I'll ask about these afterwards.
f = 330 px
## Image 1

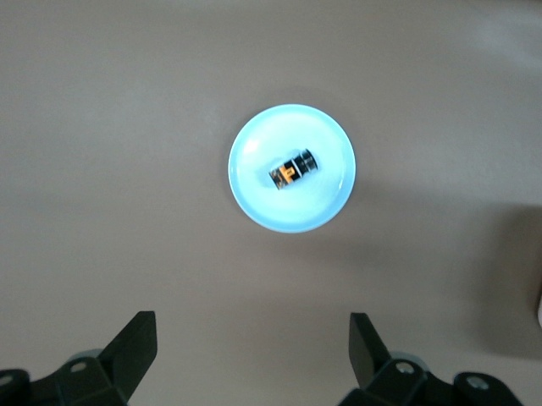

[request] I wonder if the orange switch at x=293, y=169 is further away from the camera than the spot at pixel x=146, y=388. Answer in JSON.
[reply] {"result": false}
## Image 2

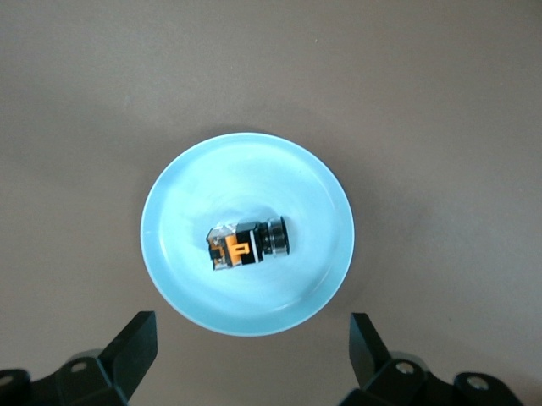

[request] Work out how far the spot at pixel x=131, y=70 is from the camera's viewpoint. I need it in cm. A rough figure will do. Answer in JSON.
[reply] {"result_cm": 27}
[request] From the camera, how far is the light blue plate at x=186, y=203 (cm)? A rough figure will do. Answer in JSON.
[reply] {"result_cm": 29}
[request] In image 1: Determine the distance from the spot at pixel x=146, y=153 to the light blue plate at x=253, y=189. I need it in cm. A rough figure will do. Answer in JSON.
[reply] {"result_cm": 17}
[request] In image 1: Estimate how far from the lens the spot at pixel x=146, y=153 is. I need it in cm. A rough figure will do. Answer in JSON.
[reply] {"result_cm": 49}
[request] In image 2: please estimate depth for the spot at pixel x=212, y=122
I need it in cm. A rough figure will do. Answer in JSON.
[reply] {"result_cm": 28}
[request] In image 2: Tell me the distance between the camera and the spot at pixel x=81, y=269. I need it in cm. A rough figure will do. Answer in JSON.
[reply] {"result_cm": 31}
